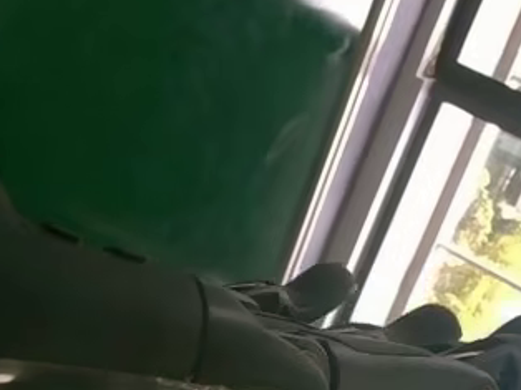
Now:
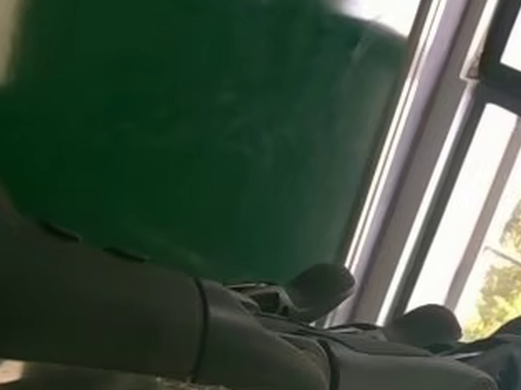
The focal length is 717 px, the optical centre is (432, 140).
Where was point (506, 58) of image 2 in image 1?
[463, 58]
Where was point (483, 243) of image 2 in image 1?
[436, 240]
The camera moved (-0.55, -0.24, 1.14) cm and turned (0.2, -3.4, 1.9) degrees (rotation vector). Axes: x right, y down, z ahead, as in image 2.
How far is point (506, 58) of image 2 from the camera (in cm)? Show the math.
Same point in image 1: (463, 58)
Lens distortion: small
With the camera's turn undone = (463, 58) rotated by (-0.2, 3.4, -1.9) degrees = (503, 58)
Shift in x = 503 − 506 = -3 px, too small to triangulate
Depth ≈ 307.6 cm
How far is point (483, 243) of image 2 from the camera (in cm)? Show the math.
Same point in image 1: (436, 240)
Lens distortion: small
With the camera's turn undone = (436, 240) rotated by (-0.2, 3.4, -1.9) degrees = (482, 242)
Shift in x = 482 − 483 = -1 px, too small to triangulate
Depth ≈ 330.8 cm
